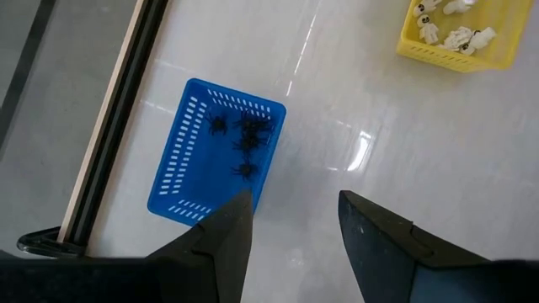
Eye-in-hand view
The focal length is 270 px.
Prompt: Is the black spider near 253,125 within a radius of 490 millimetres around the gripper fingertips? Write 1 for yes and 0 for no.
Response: 1

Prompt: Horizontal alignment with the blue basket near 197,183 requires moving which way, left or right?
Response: Left, that's it.

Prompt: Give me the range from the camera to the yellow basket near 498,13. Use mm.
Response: 309 millimetres from the camera.

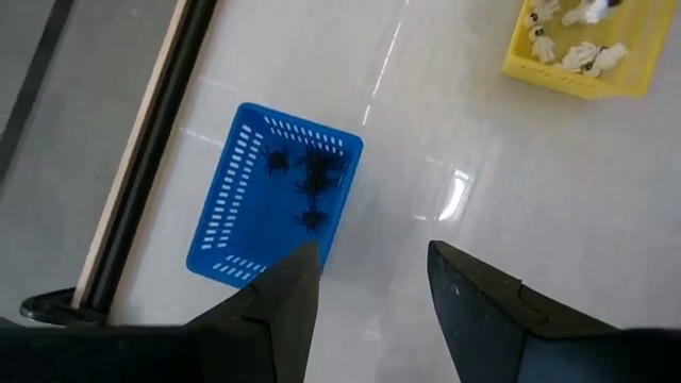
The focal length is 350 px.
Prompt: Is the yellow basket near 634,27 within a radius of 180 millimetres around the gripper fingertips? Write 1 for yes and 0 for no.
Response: 0

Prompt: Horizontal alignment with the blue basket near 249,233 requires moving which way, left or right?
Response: Left, that's it.

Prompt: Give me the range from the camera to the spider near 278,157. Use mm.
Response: 344 millimetres from the camera.

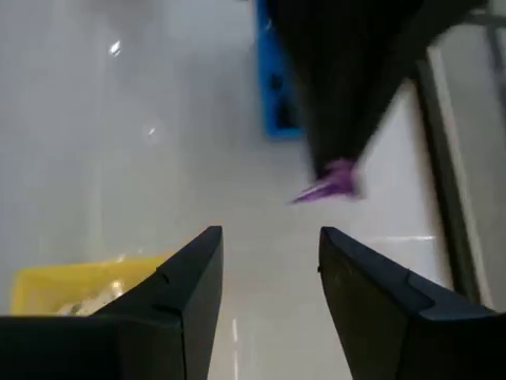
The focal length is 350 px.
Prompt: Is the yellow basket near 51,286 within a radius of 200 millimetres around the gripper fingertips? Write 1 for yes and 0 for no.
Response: 0

